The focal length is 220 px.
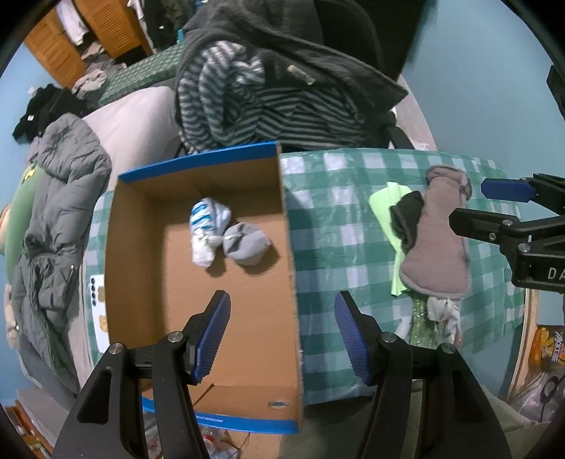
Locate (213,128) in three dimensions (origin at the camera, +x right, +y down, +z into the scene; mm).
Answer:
(-144, -234, 407)

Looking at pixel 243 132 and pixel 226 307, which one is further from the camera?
pixel 243 132

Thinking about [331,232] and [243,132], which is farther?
[243,132]

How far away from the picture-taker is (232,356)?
27.2 centimetres

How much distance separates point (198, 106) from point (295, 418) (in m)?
0.537

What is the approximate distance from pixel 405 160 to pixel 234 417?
456mm

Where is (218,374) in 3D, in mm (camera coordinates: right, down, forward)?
(-93, 204, 266)

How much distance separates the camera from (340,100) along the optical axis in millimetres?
420

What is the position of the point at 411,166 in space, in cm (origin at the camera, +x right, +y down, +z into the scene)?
(23.0, -12.5, 31.7)

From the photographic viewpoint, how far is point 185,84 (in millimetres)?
313

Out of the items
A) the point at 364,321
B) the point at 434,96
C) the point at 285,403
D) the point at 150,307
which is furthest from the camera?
the point at 434,96

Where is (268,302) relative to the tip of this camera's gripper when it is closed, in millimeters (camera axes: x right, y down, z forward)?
(-17, 53, 156)

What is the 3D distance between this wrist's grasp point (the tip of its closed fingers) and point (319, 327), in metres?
0.178

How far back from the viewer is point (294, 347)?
270 millimetres

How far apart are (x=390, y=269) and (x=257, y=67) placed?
0.411m

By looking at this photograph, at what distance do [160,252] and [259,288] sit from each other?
17.3 cm

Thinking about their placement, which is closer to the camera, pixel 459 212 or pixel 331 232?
pixel 459 212

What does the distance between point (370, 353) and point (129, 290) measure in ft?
0.979

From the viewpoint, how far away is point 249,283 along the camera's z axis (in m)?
0.294

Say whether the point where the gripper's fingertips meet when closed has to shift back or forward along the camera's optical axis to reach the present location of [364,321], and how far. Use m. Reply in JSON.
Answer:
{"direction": "back", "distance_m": 0.044}

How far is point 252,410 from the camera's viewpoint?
0.194 m

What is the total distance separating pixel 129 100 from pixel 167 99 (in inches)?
9.41

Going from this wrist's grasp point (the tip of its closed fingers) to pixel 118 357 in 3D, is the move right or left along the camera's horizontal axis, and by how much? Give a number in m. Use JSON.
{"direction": "left", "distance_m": 0.064}

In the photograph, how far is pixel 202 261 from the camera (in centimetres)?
27.2

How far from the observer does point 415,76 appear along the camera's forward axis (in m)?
0.620

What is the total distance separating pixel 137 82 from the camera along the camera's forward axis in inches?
37.14

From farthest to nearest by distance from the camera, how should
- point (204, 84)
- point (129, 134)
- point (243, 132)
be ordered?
point (129, 134) → point (243, 132) → point (204, 84)
